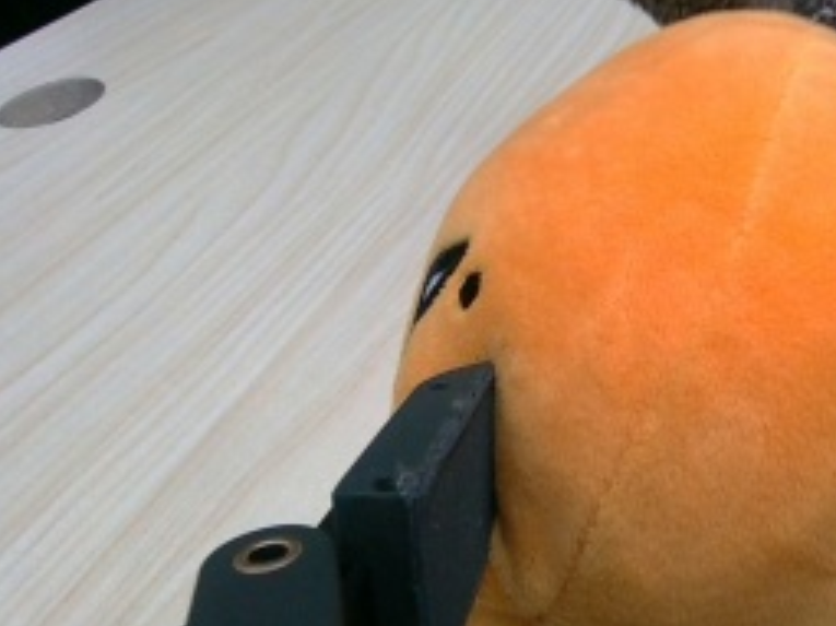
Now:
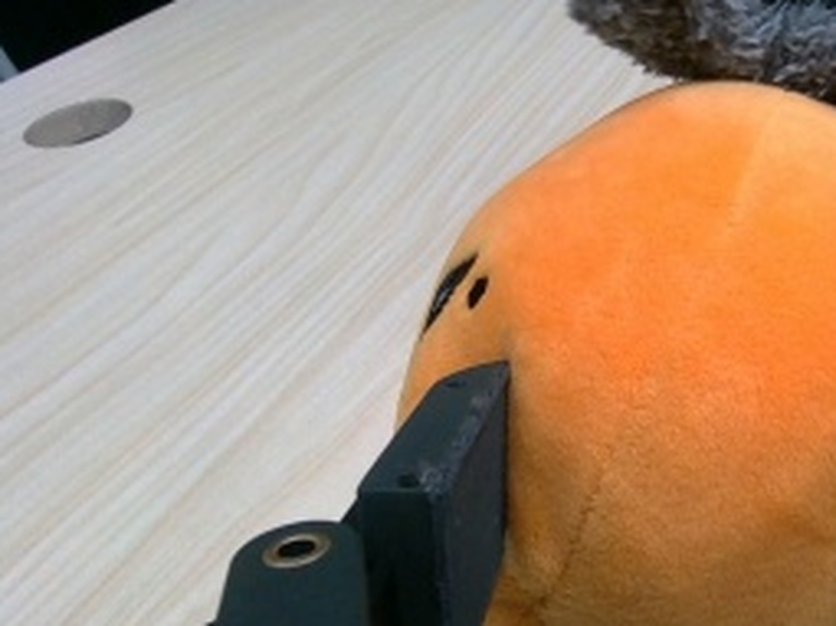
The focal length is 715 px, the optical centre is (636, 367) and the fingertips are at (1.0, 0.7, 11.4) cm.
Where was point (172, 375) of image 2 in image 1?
[169, 339]
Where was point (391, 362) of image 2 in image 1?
[389, 314]
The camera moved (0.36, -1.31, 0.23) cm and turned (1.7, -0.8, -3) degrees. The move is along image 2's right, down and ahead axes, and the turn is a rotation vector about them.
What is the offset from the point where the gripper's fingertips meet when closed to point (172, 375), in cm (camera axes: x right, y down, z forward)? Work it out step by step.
Match in image 1: (169, 339)
Lens distortion: small
Corrected for the turn = (169, 339) rotated by (-1.7, 0.8, 3) degrees = (185, 336)
Disparity in y = 336 - 375 = -39 px
Pixels from centre = 336 - 367 = -31 px
Depth = (focal length × move down - pixels from centre × move ahead) / disparity = (715 × (-1.31) - (-31) × 0.23) / (-39) = (-936.65 - (-7.13)) / (-39) = -929.52 / (-39) = 23.8 cm
Right of the camera ≈ -15.6 cm
Down from the camera ≈ 0.3 cm
Offset = (right, down, depth) - fingertips = (-15.6, 0.3, 23.8) - (1.0, 0.7, 11.4) = (-16.6, -0.4, 12.4) cm
Between the fingers? no
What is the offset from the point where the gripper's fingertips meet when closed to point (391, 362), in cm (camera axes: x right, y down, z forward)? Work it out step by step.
Match in image 1: (389, 314)
Lens distortion: small
Corrected for the turn = (389, 314) rotated by (-1.7, 0.8, 3) degrees = (403, 323)
Disparity in y = 323 - 362 = -39 px
Pixels from centre = 323 - 367 = -44 px
Depth = (focal length × move down - pixels from centre × move ahead) / disparity = (715 × (-1.31) - (-44) × 0.23) / (-39) = (-936.65 - (-10.12)) / (-39) = -926.53 / (-39) = 23.8 cm
Right of the camera = (x - centre x) × depth / focal length = (391 - 636) × 23.8 / 715 = -8.2 cm
Down from the camera = (y - centre y) × depth / focal length = (362 - 367) × 23.8 / 715 = -0.2 cm
Offset = (right, down, depth) - fingertips = (-8.2, -0.2, 23.8) - (1.0, 0.7, 11.4) = (-9.2, -0.9, 12.4) cm
Between the fingers? no
